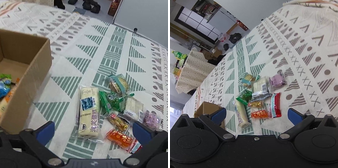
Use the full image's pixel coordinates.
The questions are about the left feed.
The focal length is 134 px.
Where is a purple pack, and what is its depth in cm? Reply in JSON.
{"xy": [151, 120], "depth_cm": 29.7}
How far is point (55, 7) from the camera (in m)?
1.242
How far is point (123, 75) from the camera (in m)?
0.384
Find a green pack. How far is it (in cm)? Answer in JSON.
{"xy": [111, 102], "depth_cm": 28.9}
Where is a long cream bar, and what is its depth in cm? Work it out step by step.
Position in the image: (89, 111)
Opposite edges: (79, 112), (99, 112)
Apparent size = 99 - 79 = 20 px
True size ≈ 4.1 cm
Distance from the camera = focal length * true size / apparent size = 134 * 4.1 / 20 = 27.5 cm
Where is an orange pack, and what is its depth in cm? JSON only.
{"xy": [120, 138], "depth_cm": 24.8}
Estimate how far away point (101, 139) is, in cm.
25.9
